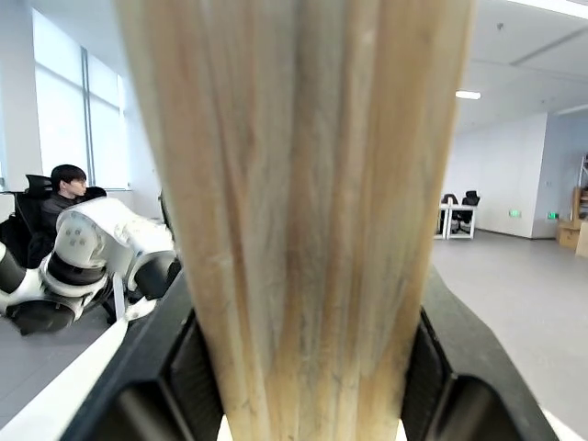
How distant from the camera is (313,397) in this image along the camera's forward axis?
0.225 ft

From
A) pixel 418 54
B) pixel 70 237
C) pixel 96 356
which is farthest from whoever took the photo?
pixel 96 356

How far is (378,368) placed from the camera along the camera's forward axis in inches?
2.54

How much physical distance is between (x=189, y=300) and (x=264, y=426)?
3.8cm

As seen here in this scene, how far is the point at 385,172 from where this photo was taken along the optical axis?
0.050 m

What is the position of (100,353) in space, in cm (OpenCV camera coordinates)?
(-36.9, 21.5, 50.2)

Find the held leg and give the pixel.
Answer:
[303, 220]

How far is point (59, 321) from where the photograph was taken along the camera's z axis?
350 mm

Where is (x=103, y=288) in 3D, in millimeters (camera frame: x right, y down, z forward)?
(-273, 74, 376)

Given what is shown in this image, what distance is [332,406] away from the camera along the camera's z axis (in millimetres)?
70

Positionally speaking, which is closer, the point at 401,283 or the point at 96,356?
the point at 401,283

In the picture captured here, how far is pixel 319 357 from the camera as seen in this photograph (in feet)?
0.210

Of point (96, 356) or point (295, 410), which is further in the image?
point (96, 356)

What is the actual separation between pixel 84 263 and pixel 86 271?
16 mm

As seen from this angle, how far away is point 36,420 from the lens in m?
0.349

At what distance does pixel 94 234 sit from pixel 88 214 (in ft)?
0.074

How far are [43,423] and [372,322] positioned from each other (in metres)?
0.499

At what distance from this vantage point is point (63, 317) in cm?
35.2
